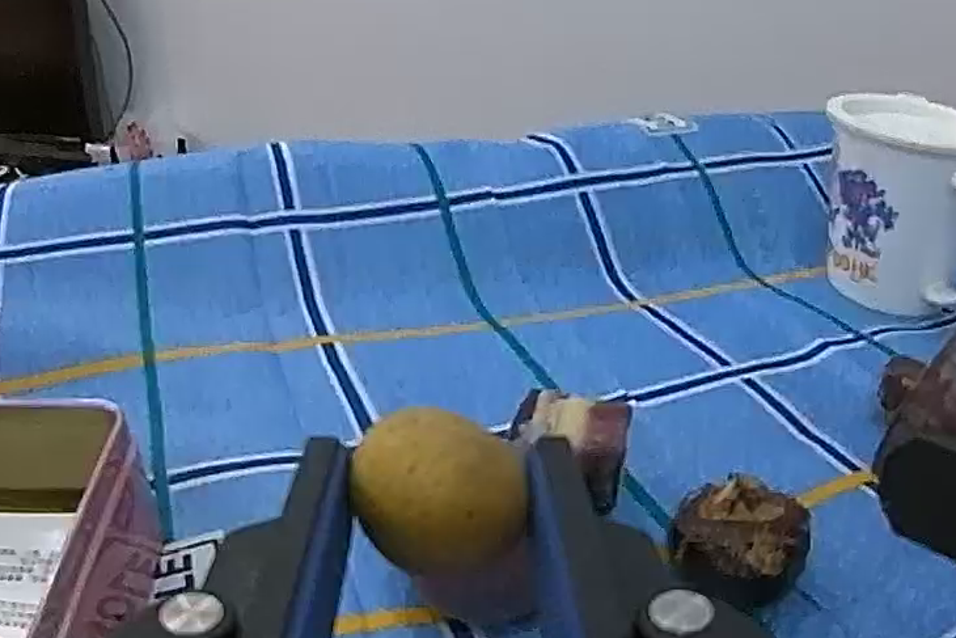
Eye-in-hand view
Estimate the distance between the camera and the round tan fruit @ column 434, row 484. -> Maybe 10.6 cm.
Is the round tan fruit @ column 434, row 484's width under 6 cm? (yes/no) -> Yes.
